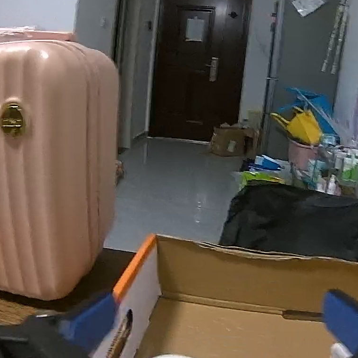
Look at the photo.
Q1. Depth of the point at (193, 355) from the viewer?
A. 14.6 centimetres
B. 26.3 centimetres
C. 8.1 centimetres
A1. B

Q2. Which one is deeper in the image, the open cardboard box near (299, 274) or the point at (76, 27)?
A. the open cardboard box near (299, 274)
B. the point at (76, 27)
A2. B

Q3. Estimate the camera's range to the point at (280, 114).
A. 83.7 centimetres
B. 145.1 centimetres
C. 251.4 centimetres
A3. C

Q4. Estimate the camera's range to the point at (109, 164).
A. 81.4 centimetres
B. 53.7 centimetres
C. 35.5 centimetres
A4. C

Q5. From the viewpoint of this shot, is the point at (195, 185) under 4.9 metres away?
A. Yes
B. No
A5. A

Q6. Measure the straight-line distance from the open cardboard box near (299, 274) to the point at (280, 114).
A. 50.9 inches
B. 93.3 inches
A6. B

